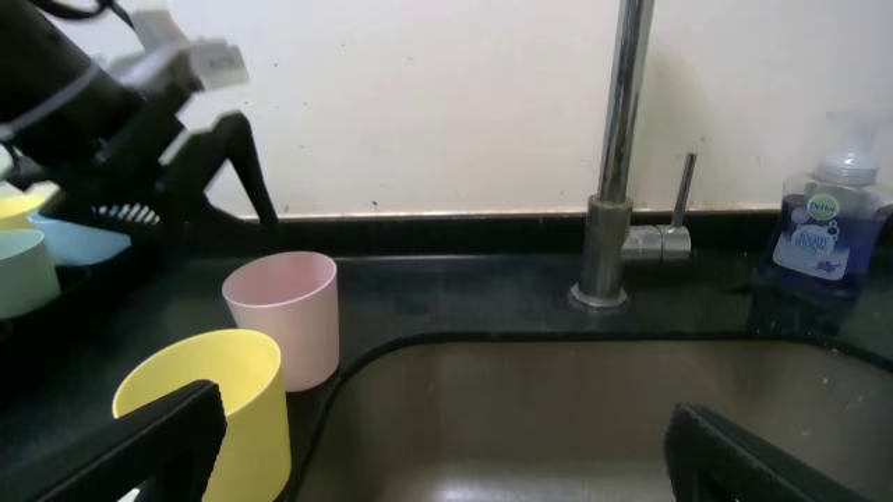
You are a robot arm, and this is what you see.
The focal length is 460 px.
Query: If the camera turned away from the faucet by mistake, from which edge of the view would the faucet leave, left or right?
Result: right
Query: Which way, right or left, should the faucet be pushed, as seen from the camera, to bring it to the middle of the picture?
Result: left
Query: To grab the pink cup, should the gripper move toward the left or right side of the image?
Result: left
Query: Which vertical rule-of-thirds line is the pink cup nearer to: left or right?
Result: left
